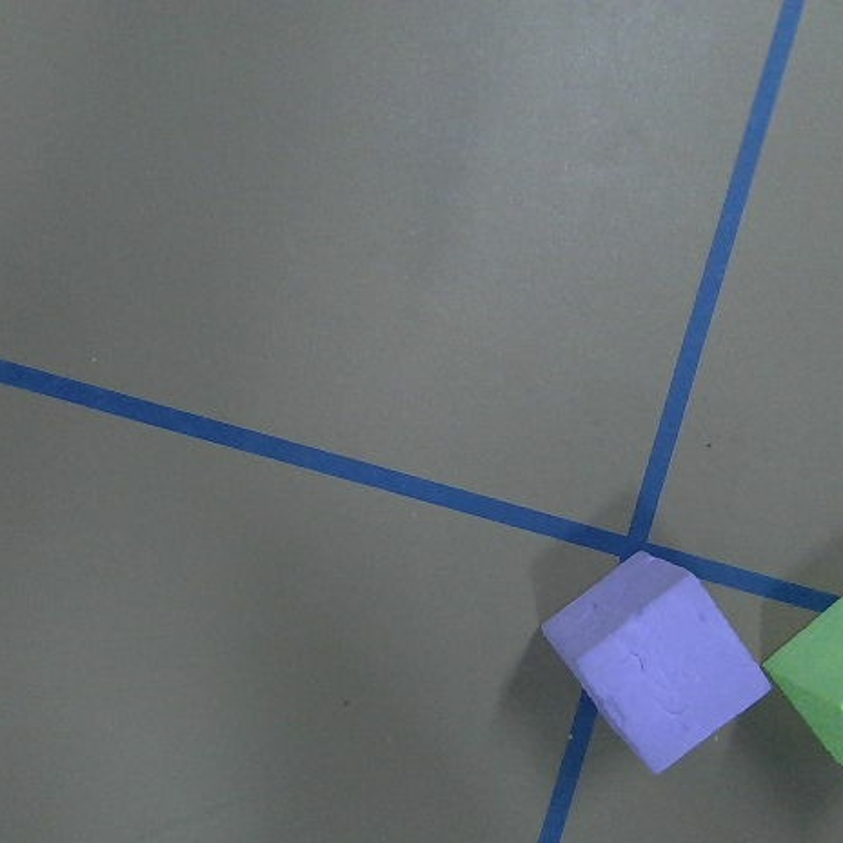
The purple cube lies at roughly 335 mm from the camera.
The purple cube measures 62 mm across.
